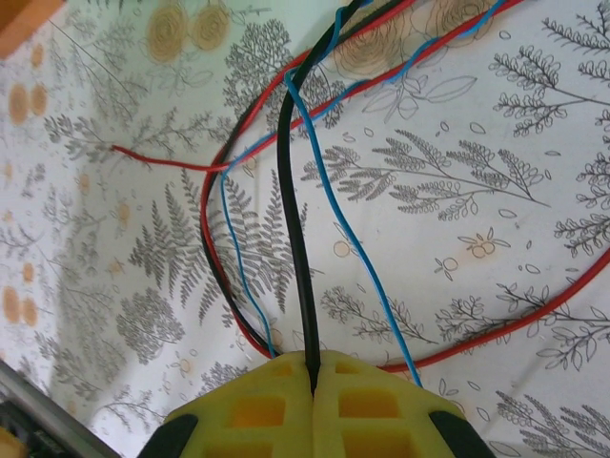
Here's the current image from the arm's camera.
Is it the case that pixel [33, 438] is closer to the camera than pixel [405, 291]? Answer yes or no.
no

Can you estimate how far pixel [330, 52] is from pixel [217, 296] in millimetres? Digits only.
153

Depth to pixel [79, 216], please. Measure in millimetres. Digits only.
309

